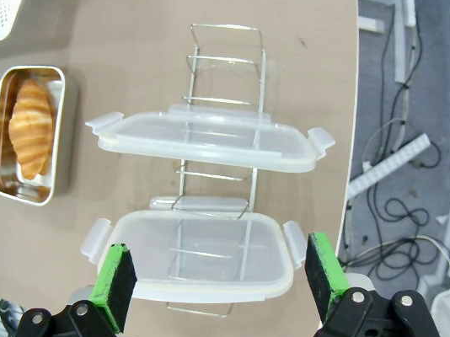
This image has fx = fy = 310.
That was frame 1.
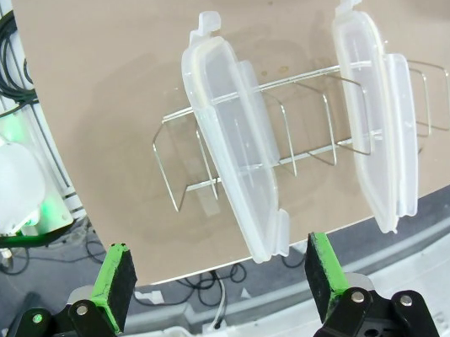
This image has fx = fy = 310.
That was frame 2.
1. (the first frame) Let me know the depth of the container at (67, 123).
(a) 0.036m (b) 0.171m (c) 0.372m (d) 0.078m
(c) 0.372m
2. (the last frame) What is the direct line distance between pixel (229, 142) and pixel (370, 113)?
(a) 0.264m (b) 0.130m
(b) 0.130m
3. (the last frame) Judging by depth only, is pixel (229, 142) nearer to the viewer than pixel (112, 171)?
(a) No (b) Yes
(b) Yes
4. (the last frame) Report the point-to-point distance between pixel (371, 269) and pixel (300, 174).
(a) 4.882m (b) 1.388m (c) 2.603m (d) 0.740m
(b) 1.388m
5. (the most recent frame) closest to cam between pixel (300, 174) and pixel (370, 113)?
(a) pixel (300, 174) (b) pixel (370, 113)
(b) pixel (370, 113)
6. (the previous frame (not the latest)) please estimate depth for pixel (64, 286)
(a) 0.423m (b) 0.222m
(a) 0.423m
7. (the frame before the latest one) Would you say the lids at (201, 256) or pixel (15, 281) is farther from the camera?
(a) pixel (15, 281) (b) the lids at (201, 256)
(a) pixel (15, 281)
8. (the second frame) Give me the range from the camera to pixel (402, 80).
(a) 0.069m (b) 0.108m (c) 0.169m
(c) 0.169m
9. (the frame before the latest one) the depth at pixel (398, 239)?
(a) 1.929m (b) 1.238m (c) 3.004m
(b) 1.238m
